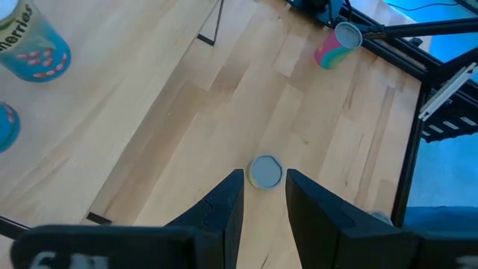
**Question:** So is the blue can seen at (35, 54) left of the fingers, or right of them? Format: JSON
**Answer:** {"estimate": "left"}

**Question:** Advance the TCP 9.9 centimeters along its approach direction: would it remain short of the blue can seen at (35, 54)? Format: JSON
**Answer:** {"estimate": true}

